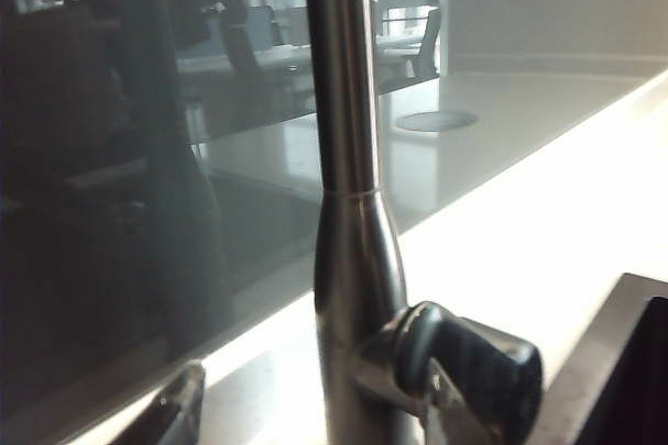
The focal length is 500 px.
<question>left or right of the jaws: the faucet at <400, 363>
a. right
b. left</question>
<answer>a.</answer>
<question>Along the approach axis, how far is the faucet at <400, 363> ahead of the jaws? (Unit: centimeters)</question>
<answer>1.2 centimeters</answer>
